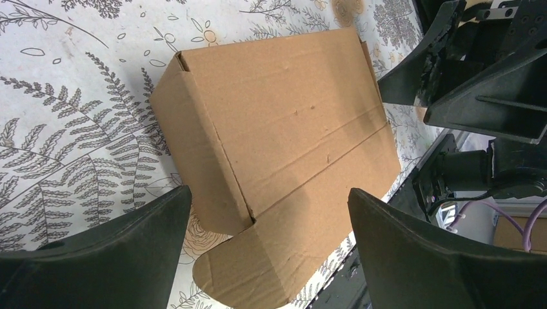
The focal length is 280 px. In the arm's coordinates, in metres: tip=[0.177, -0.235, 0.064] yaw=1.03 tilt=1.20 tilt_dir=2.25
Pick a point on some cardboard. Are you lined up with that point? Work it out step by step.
Cardboard: pixel (268, 109)
Going straight down, the gripper lands at: (266, 192)
Offset right in the picture ≈ 0.002 m
Offset up in the picture ≈ 0.049 m
Picture right, in the arm's axes = (cos(yaw), sin(yaw)) = (cos(1.03), sin(1.03)) = (0.515, 0.857)
Picture up, in the arm's axes = (-sin(yaw), cos(yaw)) = (-0.857, 0.515)
Move = offset right × picture right + offset up × picture up = 0.002 × (0.515, 0.857) + 0.049 × (-0.857, 0.515) = (-0.041, 0.027) m
Goal = tip + move = (0.177, -0.235) + (-0.041, 0.027) = (0.136, -0.208) m
Length of the move = √((-0.041)² + 0.027²) = 0.049 m
Lined up (within 0.02 m)? 0.049 ≥ 0.02, so no
